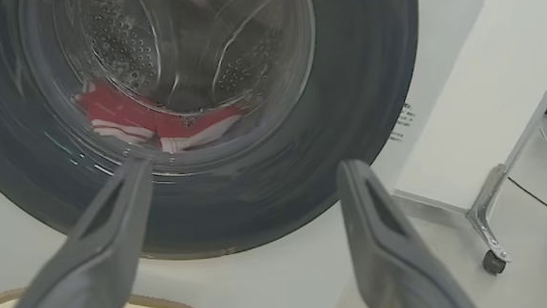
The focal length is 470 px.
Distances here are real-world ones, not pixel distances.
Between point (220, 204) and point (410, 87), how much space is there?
0.23 m

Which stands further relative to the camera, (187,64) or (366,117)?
(187,64)

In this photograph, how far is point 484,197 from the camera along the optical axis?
1317 mm

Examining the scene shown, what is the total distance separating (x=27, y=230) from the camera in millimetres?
545

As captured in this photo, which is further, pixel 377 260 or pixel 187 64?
pixel 187 64

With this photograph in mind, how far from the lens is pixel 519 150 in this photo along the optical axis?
125.7 cm

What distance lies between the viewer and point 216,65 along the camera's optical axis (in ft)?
1.77

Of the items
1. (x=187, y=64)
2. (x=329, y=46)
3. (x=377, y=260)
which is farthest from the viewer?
(x=187, y=64)

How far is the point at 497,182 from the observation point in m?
1.30

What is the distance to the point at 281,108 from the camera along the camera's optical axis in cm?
50.7

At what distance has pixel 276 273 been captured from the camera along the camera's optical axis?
596mm

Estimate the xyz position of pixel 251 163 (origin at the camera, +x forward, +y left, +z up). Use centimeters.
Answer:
(51.1, 2.4, -1.0)

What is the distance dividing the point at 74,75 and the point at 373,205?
1.642 ft

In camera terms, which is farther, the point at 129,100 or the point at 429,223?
the point at 429,223

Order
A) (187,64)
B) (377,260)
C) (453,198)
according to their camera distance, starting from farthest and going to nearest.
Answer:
(453,198), (187,64), (377,260)

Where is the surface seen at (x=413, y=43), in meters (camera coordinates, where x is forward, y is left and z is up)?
(0.430, -0.128, 0.100)

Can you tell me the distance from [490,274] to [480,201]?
0.20 meters

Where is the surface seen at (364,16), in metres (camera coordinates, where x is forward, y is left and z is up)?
(0.432, -0.084, 0.126)

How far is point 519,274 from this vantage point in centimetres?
127.9

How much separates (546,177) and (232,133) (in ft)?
6.72

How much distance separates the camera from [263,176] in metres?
0.50

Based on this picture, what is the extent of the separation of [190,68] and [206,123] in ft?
0.22

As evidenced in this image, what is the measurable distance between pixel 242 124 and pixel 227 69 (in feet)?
0.22
